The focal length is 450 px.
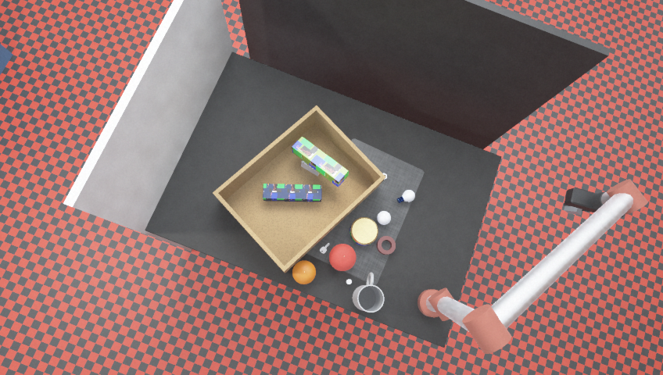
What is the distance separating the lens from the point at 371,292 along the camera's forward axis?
1353 mm

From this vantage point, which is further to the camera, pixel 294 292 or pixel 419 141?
pixel 294 292

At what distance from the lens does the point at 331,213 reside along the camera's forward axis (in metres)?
1.40

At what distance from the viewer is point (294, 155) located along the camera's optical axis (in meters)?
1.43

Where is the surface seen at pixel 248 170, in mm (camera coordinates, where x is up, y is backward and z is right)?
(49, -1313, -243)

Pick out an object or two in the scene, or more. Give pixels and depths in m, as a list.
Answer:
- ball (384,217): 1.368 m
- box (292,192): 1.362 m
- can (363,231): 1.361 m
- mug (368,296): 1.350 m

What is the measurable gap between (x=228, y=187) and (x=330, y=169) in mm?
299

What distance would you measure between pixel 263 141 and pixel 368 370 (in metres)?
1.11

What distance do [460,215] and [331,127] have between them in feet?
1.63

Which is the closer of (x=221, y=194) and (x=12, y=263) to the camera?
(x=221, y=194)

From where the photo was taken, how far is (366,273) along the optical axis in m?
1.37

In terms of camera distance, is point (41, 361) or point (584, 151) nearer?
point (41, 361)

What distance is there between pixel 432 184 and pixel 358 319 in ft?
2.63

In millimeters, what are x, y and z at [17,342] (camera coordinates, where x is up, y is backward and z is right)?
(-632, -1830, -1279)

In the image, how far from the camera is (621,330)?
80.27 inches

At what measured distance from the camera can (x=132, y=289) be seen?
1911 mm

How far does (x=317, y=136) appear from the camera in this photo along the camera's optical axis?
1450 millimetres

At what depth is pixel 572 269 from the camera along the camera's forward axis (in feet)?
6.83
